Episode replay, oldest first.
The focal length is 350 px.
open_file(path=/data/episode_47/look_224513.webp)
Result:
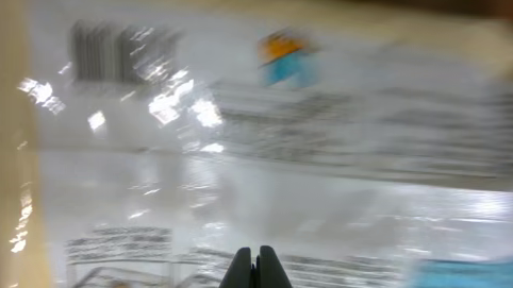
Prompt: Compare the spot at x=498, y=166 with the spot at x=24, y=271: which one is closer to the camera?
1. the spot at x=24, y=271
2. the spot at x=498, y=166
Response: 1.

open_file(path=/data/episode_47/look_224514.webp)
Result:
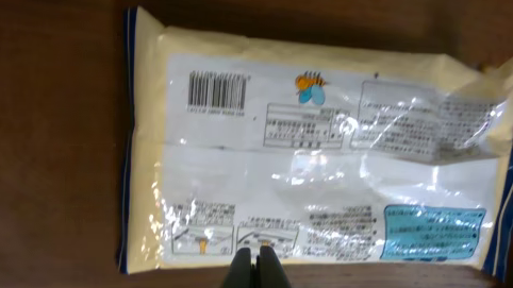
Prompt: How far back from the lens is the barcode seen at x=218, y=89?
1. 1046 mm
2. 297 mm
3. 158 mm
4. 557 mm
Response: 3.

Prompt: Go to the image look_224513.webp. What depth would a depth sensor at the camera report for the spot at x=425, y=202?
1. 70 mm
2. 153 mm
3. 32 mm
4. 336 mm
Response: 2.

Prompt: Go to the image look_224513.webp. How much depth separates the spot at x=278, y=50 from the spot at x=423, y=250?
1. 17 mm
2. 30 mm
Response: 2.

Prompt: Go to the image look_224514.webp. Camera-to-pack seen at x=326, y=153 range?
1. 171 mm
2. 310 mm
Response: 1.

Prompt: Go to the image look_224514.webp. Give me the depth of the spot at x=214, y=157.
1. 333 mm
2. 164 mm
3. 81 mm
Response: 2.

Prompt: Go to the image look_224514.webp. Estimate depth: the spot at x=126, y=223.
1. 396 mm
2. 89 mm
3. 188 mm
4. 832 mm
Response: 3.

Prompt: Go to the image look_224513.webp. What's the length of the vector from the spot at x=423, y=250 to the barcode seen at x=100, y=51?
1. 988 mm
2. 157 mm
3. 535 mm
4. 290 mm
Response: 2.

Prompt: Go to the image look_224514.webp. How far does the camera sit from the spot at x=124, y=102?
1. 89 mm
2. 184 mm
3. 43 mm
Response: 2.

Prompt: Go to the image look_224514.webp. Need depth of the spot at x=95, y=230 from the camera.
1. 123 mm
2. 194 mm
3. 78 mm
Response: 2.

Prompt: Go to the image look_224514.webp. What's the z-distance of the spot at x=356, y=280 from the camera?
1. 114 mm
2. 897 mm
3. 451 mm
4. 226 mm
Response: 4.

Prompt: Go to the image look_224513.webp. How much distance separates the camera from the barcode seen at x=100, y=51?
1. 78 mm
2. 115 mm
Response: 2.

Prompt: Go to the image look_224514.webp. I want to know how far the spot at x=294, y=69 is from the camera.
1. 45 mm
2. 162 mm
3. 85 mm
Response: 2.

